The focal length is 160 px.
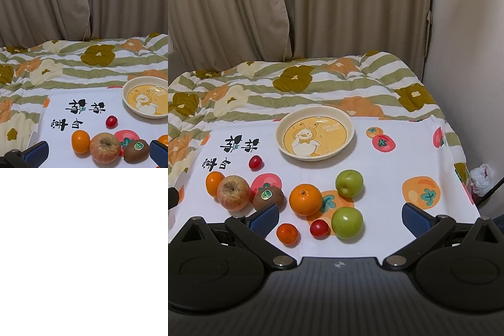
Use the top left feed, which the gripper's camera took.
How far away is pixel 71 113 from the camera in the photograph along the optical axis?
1.613 feet

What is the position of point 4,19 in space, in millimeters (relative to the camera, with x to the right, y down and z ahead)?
(-855, -718, 1422)

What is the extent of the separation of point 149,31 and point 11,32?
4.689ft

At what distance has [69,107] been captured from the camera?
51.3cm

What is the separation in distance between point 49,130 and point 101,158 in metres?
0.200

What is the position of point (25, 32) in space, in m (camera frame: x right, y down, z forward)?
(-0.626, -0.564, 1.550)

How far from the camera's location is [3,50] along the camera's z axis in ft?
4.444

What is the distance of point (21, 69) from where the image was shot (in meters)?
1.167

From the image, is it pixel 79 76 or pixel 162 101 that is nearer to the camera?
pixel 162 101

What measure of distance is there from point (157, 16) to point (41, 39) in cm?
118.2

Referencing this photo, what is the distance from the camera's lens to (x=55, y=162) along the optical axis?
1.162 feet

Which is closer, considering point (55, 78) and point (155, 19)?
point (55, 78)

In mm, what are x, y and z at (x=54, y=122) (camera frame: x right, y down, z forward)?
(-94, 115, 470)

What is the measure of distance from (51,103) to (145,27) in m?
1.269

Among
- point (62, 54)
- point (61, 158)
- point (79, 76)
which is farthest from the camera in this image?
point (62, 54)

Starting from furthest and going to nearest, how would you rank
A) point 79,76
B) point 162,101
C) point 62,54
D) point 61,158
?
point 62,54
point 79,76
point 162,101
point 61,158

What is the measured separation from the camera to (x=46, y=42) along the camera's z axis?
4.861ft

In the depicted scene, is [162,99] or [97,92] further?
[97,92]

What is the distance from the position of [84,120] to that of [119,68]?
61.5 cm

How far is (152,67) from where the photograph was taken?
92.9 centimetres

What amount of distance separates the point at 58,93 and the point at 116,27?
109.7 cm

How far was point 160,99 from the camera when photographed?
46.9 centimetres

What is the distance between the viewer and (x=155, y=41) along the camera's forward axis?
3.890 feet
